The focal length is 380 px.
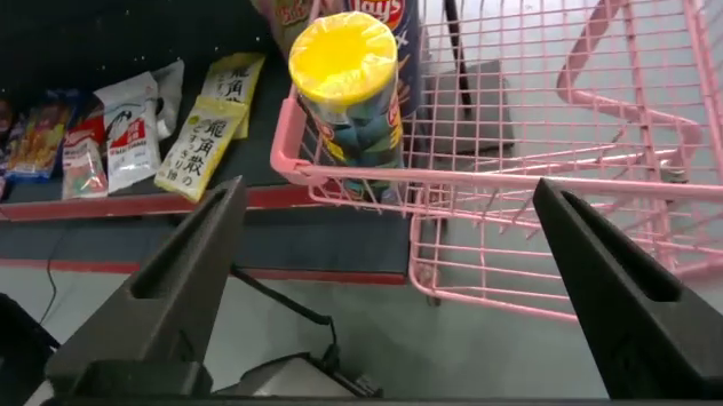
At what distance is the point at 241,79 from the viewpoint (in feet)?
2.27

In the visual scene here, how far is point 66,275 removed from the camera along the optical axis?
134.7 cm

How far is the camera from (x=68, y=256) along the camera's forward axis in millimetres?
1292

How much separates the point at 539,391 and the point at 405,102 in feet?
2.46

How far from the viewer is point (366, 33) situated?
23.4 centimetres

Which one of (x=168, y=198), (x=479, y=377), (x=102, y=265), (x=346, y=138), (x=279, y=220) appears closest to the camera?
(x=346, y=138)

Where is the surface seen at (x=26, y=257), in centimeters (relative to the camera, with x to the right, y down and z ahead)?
(-122.7, 20.1, 136.6)

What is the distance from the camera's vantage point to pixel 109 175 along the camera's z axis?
28.48 inches

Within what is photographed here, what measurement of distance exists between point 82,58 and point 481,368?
1114mm

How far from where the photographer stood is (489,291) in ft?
2.96

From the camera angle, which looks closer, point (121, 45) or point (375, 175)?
point (375, 175)

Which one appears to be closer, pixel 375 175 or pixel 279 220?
pixel 375 175

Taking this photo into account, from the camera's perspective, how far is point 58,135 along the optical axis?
31.89 inches

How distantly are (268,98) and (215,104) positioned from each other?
10.2 centimetres

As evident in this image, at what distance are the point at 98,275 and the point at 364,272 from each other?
1.00 meters

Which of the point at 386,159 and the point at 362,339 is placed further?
the point at 362,339

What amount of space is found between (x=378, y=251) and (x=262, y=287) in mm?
328

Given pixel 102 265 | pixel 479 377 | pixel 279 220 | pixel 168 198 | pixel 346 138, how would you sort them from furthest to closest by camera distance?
pixel 102 265 → pixel 279 220 → pixel 479 377 → pixel 168 198 → pixel 346 138

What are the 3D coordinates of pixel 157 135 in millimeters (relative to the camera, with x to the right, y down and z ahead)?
(-386, -127, 705)

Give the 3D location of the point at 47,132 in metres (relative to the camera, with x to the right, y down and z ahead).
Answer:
(-0.699, -0.158, 0.828)

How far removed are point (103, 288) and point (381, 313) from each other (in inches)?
38.69

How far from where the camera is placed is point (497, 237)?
0.95m

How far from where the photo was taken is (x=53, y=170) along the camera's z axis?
0.79 metres
